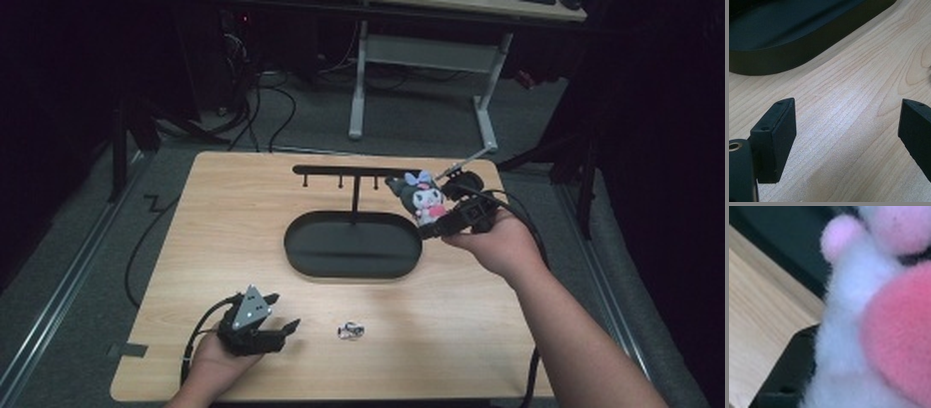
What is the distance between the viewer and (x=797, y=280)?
32.0cm

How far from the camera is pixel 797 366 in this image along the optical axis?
3.48 inches

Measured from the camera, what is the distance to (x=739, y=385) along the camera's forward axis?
312mm

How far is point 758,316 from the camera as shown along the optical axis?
32.2 centimetres
